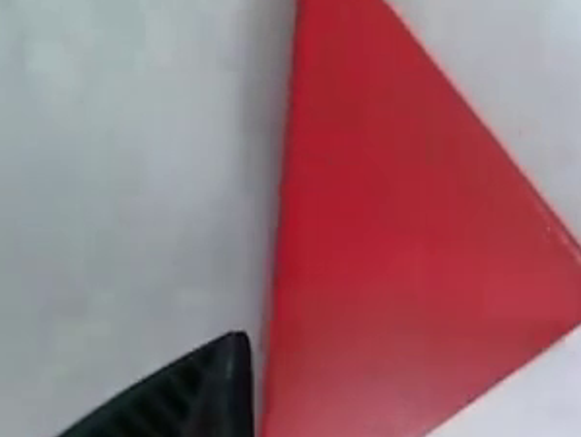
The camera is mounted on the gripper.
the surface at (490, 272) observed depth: 12 centimeters
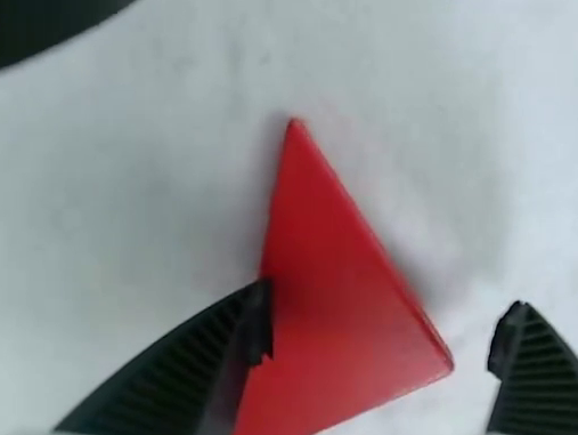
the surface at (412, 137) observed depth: 11 centimeters
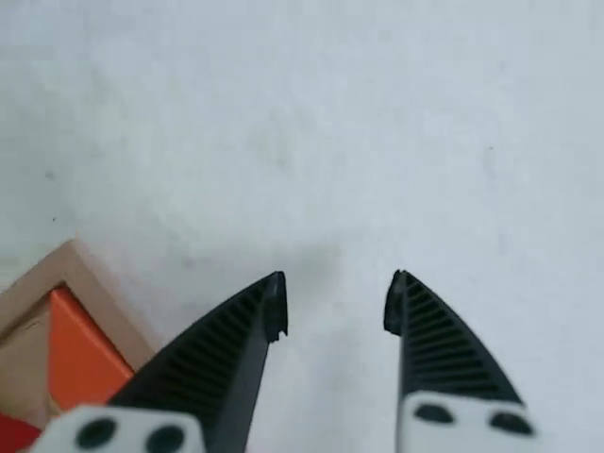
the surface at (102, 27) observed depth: 15 centimeters
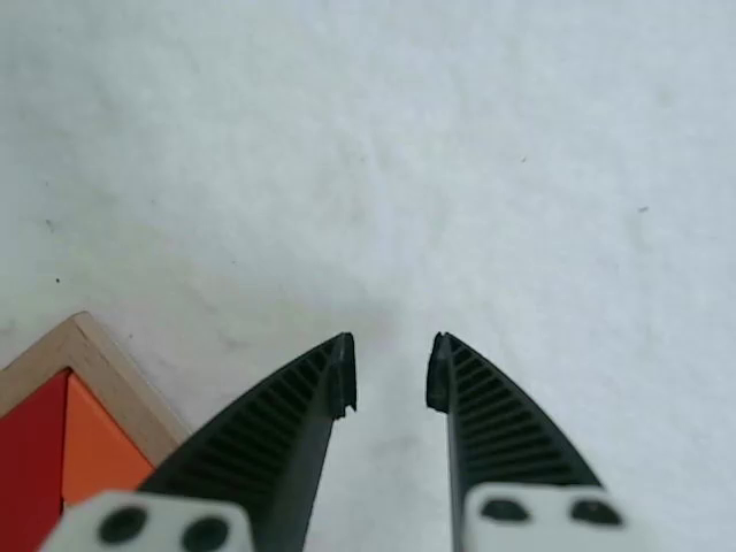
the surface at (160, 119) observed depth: 13 centimeters
